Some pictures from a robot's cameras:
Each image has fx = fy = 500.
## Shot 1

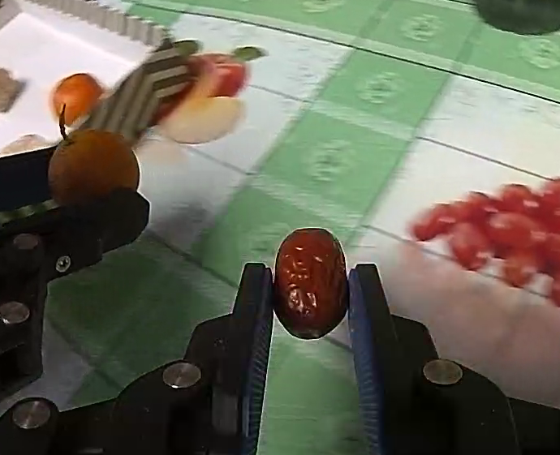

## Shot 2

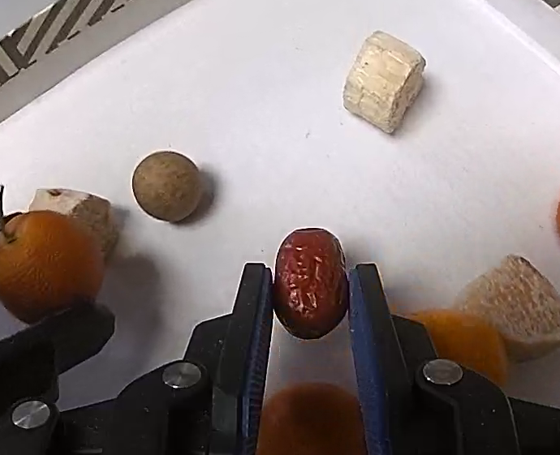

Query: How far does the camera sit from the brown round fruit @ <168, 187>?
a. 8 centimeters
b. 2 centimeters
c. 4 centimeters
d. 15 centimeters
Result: d.
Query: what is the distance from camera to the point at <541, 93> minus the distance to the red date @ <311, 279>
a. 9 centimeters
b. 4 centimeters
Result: b.
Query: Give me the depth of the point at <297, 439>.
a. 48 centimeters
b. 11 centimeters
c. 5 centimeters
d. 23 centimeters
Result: b.
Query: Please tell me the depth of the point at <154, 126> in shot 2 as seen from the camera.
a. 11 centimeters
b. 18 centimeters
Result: b.
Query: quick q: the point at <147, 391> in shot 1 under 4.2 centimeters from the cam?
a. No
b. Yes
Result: a.
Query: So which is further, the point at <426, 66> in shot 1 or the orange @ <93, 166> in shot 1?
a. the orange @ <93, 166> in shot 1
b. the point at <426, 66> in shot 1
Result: b.
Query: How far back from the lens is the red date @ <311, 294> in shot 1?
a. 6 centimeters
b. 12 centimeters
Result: b.
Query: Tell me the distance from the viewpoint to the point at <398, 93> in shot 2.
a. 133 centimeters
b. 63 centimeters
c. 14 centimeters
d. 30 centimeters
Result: c.
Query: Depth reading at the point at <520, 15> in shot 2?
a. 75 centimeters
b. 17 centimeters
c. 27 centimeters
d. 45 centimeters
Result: b.
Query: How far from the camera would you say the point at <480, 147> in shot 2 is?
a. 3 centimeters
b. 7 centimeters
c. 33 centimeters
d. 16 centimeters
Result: d.
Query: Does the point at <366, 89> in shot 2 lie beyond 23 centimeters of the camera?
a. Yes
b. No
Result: b.
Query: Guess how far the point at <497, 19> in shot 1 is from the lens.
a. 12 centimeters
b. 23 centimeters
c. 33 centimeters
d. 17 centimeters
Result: b.
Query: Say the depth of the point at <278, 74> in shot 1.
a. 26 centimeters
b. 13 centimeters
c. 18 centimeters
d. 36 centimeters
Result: a.
